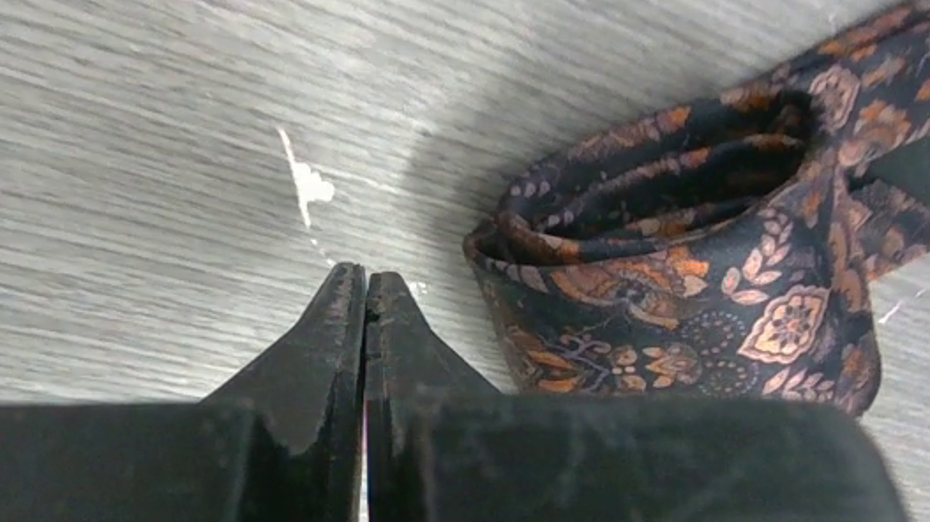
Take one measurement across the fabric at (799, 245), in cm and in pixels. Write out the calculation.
Real span: about 7.5 cm
Edge pixels: (732, 89), (868, 407)
Apparent span = sqrt((868 - 732)^2 + (407 - 89)^2) = 346 px
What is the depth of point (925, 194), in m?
0.217
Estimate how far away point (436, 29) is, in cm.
17.0
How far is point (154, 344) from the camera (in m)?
0.174
